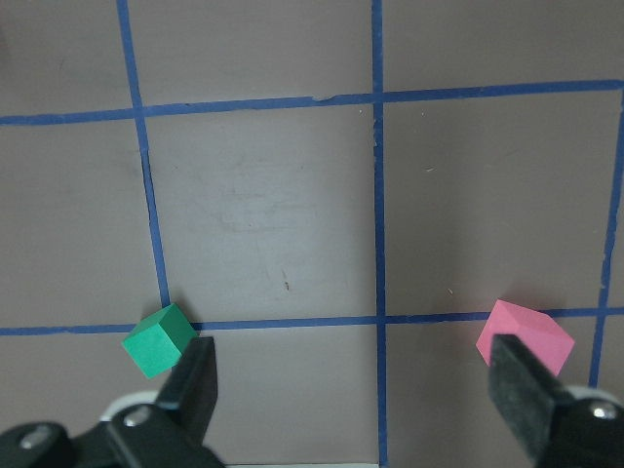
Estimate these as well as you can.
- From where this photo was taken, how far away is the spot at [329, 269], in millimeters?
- Its depth is about 493 millimeters.
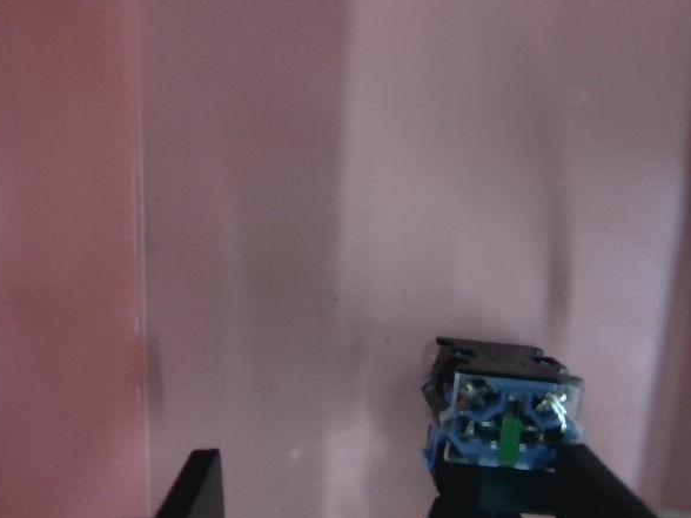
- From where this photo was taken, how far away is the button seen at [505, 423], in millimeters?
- Its depth is about 127 millimeters.
